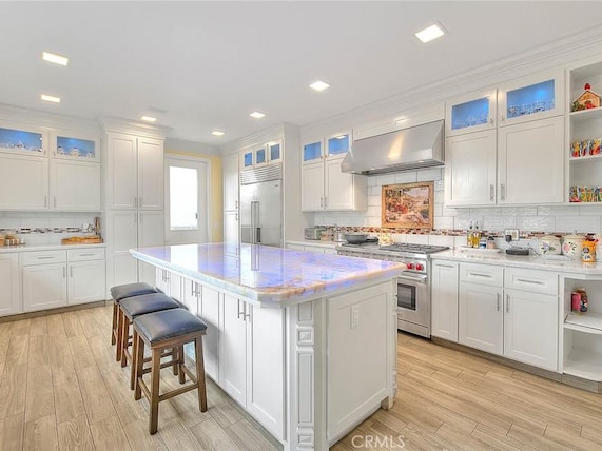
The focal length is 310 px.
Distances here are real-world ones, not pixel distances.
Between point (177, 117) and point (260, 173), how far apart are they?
1524 millimetres

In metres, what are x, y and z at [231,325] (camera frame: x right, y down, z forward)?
(-0.46, 0.66, 2.08)

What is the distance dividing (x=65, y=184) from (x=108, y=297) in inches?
69.6

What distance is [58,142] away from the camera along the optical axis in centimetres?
469

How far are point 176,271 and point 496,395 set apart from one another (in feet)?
8.07

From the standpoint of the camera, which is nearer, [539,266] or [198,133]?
[539,266]

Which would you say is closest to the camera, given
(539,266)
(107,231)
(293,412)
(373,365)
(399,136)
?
(293,412)

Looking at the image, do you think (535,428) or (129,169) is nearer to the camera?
(535,428)

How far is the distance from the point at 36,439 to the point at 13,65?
3281 mm

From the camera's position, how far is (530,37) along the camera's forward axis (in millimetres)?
2472

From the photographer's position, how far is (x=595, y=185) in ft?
8.62

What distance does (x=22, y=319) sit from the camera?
4197mm

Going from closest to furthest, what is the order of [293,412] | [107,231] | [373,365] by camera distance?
1. [293,412]
2. [373,365]
3. [107,231]

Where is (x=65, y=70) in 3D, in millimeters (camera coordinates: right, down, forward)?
(-2320, -1539, 3179)

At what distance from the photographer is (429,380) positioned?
8.00ft

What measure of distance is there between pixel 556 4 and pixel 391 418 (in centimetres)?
303

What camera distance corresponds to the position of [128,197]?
498 centimetres

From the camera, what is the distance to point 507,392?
2.26 m

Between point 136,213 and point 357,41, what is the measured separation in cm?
417

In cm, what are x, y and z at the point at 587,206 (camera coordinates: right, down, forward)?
(254, -17, 265)

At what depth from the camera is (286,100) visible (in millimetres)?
3982

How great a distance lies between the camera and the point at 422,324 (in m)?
3.22

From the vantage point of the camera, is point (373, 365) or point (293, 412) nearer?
point (293, 412)
